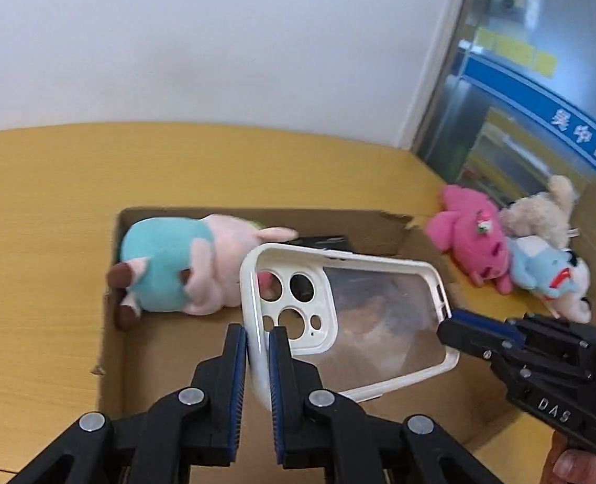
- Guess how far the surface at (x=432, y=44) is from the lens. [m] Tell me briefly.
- Maybe 0.842 m.
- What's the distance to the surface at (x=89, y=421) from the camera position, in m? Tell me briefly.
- About 0.056 m.
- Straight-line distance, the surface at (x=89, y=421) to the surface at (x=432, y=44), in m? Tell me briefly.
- They're about 1.155 m apart.
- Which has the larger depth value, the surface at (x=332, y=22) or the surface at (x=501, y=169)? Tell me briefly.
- The surface at (x=501, y=169) is the farther one.
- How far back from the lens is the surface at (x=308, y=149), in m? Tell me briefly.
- Around 0.820 m.
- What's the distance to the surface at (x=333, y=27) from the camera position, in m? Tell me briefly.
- 0.729 m or so.
